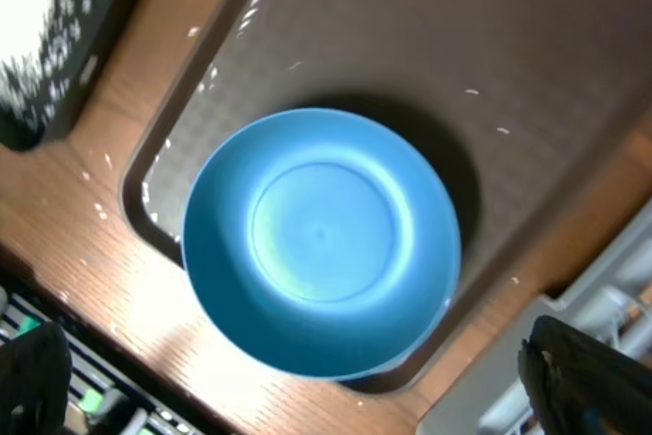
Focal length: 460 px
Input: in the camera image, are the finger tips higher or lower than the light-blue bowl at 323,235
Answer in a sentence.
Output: The finger tips are lower in the camera image.
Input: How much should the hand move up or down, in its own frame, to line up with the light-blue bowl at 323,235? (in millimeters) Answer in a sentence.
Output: Move the gripper 119 millimetres down.
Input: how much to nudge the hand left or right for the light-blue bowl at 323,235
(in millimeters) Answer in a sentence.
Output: I'd say 27 millimetres to the right.
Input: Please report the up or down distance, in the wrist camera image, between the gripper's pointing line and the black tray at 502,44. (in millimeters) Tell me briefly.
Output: Approximately 29 millimetres up.
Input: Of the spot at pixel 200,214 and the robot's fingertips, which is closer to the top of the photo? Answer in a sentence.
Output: The spot at pixel 200,214 is nearer the top of the photo than the robot's fingertips.
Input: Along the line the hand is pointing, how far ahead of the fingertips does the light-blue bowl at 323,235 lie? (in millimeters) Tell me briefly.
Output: 257 millimetres more.
